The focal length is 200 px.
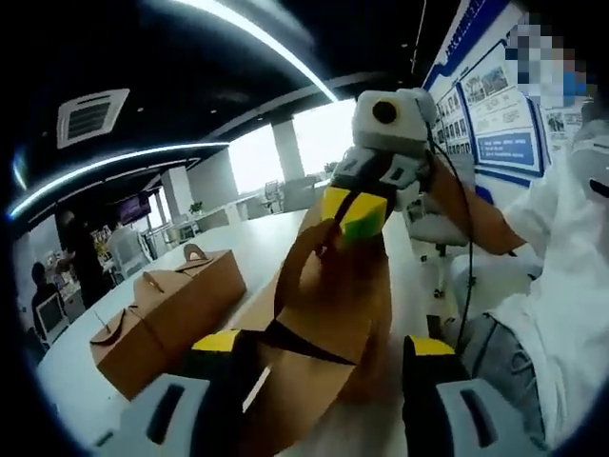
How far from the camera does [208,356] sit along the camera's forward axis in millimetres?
70

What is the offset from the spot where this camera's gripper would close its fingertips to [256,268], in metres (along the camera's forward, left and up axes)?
(0.312, 0.139, -0.003)

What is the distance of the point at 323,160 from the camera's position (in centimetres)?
418.1

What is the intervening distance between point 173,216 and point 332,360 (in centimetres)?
622.6

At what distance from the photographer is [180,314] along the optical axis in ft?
0.67

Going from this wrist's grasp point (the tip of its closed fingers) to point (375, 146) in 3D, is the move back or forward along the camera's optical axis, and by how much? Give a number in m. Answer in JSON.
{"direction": "forward", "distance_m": 0.059}

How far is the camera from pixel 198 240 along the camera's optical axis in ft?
3.10

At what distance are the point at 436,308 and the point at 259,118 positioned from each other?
493.2 cm

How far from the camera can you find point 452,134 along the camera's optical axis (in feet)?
7.14

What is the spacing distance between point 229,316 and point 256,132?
5215mm

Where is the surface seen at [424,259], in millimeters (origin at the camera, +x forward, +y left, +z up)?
(1658, -967, -138)

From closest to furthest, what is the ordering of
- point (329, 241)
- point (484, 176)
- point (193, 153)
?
point (329, 241), point (484, 176), point (193, 153)

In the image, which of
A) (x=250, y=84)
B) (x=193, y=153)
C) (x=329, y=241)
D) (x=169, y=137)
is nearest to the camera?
(x=329, y=241)

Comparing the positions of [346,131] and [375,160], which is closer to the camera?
[375,160]

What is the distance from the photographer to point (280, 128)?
4.14 meters

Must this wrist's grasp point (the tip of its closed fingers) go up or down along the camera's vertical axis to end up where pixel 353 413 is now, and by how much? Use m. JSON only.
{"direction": "down", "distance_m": 0.084}

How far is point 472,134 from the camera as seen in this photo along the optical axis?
1.56 metres

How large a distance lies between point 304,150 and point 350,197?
4583 mm

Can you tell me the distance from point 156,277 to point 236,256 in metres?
0.33

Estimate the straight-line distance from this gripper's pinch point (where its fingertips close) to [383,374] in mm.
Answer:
91

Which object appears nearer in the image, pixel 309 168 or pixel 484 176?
pixel 484 176

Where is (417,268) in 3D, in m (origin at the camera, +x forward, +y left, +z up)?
(0.295, -0.158, -0.038)

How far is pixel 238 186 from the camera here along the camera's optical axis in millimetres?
4945

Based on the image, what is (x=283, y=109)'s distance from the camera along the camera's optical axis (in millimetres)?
3869

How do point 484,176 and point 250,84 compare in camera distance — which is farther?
point 250,84

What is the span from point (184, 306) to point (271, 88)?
3911 mm

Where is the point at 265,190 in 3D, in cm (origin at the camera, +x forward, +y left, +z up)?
(472.6, 131.7, 132.0)
